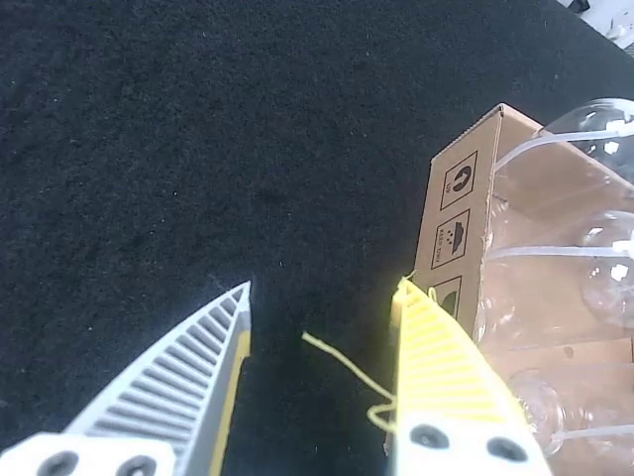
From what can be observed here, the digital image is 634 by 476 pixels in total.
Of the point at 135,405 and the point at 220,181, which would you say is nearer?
the point at 135,405

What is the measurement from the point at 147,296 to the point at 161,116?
0.076m

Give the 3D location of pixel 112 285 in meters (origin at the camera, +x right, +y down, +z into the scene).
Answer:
(-0.069, 0.019, 0.162)

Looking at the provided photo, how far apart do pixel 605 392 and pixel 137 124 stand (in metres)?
0.243

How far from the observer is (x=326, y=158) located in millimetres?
214

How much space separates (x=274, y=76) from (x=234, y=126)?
0.037 meters

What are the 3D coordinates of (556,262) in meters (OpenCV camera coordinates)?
(0.125, 0.015, 0.225)

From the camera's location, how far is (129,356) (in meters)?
0.157

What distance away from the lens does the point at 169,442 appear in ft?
0.262

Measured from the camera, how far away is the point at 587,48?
32.9 cm

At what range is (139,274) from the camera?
167 millimetres

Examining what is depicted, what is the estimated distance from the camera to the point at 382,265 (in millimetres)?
206

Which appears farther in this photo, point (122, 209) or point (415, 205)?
point (415, 205)

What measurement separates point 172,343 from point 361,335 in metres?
0.104

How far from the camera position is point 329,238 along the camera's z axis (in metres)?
0.201

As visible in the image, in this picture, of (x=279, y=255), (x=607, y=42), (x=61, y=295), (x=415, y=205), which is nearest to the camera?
(x=61, y=295)

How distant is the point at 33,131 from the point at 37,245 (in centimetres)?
4.4

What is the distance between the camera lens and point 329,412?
0.176 metres

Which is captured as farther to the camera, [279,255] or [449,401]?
[279,255]

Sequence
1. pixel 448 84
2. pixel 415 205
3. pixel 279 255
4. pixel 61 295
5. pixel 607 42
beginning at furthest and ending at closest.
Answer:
pixel 607 42, pixel 448 84, pixel 415 205, pixel 279 255, pixel 61 295

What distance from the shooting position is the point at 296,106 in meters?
0.217

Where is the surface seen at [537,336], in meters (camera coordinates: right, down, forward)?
(0.106, 0.048, 0.208)

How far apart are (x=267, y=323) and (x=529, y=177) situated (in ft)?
0.427
